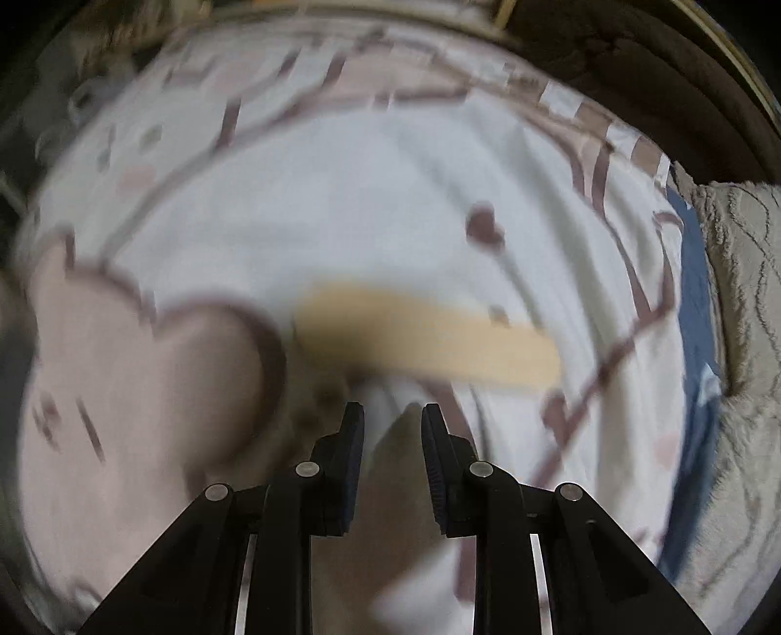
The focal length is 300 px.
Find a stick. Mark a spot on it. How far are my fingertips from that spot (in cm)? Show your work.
Where the fingertips would meet: pixel (395, 420), depth ≈ 12.9 cm
Stick: pixel (430, 337), depth ≈ 14.4 cm
Forward = object depth − fingertip depth = 14.4 − 12.9 = 1.5 cm
Right of the fingertips ≈ 1.7 cm
Down from the fingertips ≈ -3.6 cm
Straight-line distance = √(forward² + right² + down²) = √(1.5² + 1.7² + (-3.6)²) = 4.3 cm
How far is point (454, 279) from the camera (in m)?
0.15
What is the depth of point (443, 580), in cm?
10.5
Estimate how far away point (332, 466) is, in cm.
8.2
